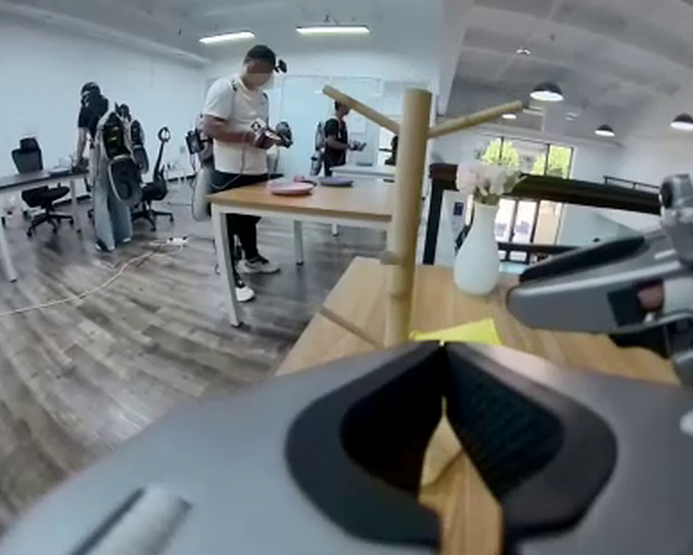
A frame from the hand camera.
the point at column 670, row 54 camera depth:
1.269 meters
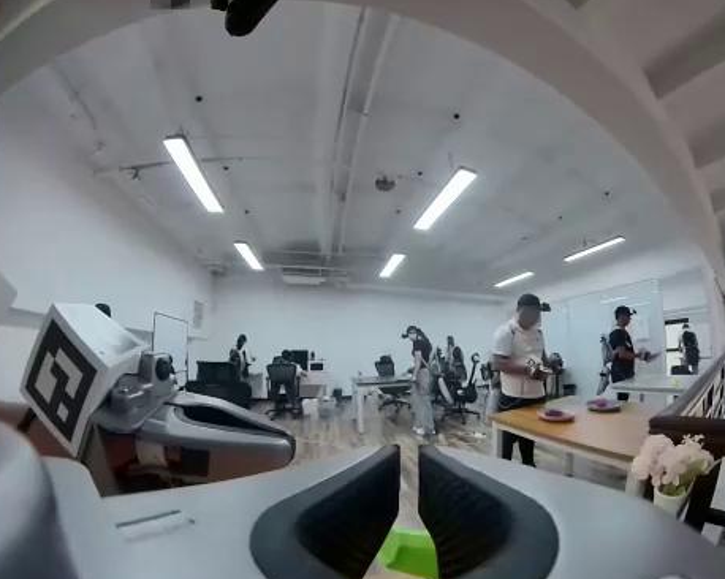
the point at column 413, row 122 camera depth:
2.418 meters
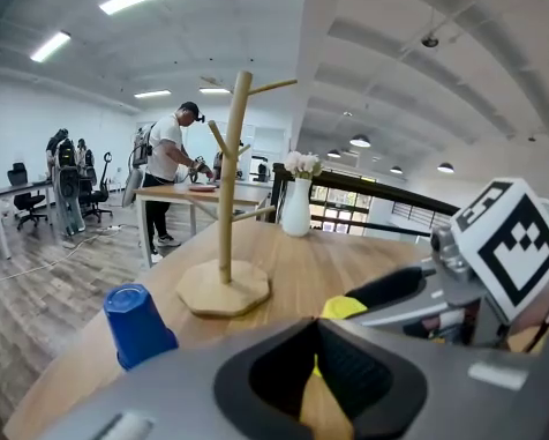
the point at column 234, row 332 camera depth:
0.205 meters
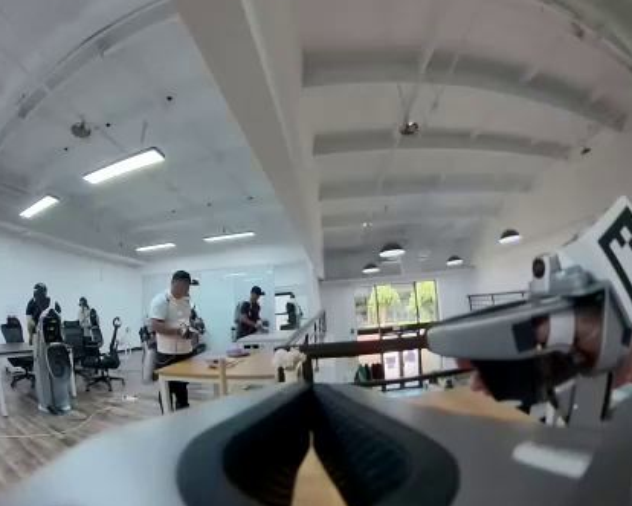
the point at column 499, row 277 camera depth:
5.617 meters
